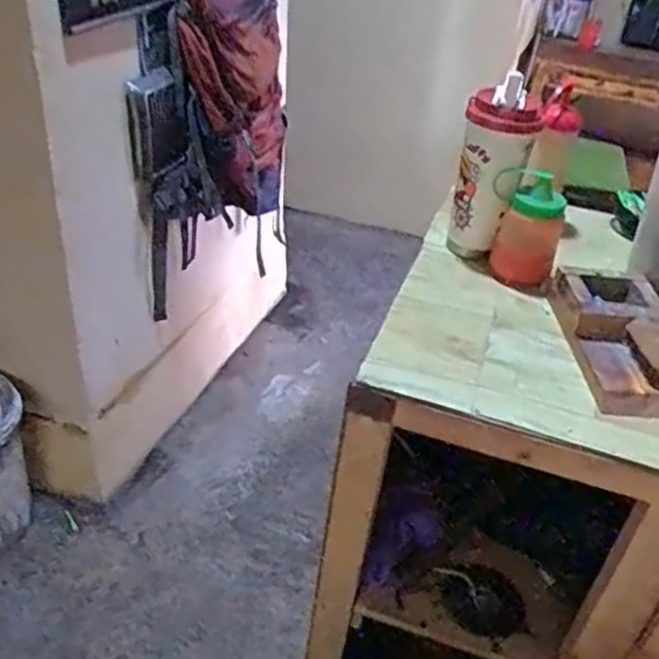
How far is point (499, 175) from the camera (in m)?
0.80
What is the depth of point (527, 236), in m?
0.78
